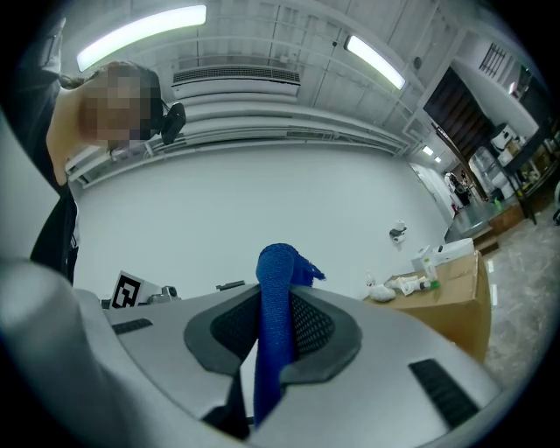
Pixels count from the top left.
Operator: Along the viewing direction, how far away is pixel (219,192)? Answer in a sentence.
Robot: Measured from the camera, pixel (219,192) is 45.0 inches away.
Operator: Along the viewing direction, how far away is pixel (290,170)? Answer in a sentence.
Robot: Measured from the camera, pixel (290,170) is 56.4 inches away.
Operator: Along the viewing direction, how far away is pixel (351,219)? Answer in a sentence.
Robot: Measured from the camera, pixel (351,219) is 48.9 inches away.
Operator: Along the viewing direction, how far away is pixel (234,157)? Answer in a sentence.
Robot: Measured from the camera, pixel (234,157) is 55.4 inches away.
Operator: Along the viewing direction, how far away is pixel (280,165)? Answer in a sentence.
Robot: Measured from the camera, pixel (280,165) is 56.9 inches away.
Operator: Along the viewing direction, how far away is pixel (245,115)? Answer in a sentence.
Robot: Measured from the camera, pixel (245,115) is 46.7 inches away.
